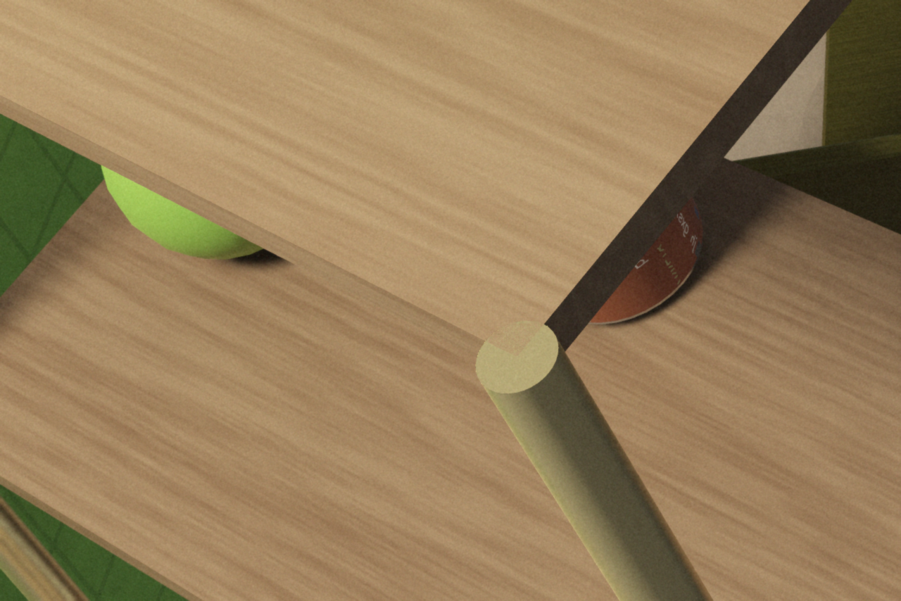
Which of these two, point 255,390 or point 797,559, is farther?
point 255,390

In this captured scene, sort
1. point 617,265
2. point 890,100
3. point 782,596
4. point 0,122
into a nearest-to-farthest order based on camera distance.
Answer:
point 617,265 → point 782,596 → point 890,100 → point 0,122

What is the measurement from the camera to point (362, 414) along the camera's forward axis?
1.043m

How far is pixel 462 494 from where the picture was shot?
1012 mm

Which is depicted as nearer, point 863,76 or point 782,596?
point 782,596

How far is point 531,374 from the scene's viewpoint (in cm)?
62.9

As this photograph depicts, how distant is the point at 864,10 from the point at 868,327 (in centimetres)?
50.4

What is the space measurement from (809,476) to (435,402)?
0.124 metres

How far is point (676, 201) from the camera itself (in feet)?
2.134

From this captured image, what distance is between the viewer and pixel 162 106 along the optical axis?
27.77 inches

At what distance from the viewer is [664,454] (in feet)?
3.259

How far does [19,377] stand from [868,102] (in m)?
0.471

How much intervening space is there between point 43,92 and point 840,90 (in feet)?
2.547

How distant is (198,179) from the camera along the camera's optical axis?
0.689m

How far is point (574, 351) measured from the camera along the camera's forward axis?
3.371 feet

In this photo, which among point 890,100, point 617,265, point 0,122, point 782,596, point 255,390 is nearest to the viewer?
point 617,265

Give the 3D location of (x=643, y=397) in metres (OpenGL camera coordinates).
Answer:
(0.055, -0.028, -1.008)

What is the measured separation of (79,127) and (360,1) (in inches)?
2.45

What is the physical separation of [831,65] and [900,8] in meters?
0.038

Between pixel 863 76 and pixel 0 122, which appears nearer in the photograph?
pixel 863 76

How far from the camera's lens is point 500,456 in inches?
39.94

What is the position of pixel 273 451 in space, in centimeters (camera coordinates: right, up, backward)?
(-5.2, -4.5, -104.8)

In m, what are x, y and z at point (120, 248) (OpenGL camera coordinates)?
(-0.105, 0.016, -1.121)
